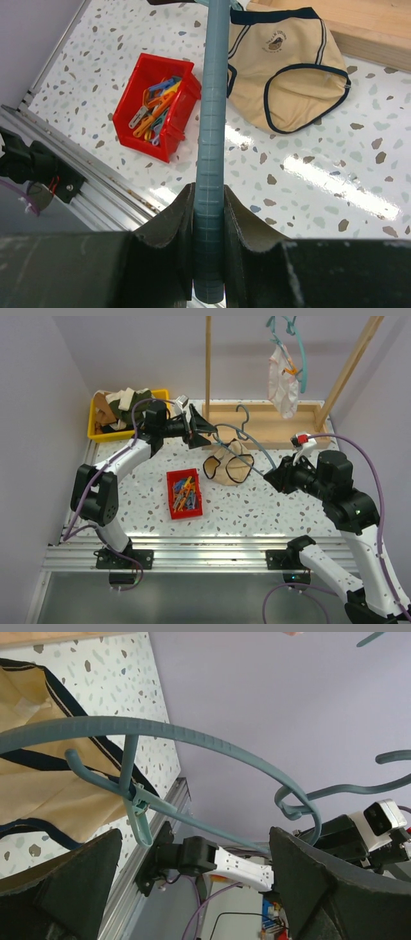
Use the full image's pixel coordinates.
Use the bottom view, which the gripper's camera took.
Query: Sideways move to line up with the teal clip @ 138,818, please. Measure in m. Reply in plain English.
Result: Lining my fingers up with the teal clip @ 138,818 takes a sideways move of 0.041 m to the left.
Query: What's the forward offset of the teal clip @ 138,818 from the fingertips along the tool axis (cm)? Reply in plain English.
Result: To be level with the teal clip @ 138,818, the gripper must still advance 2.0 cm.
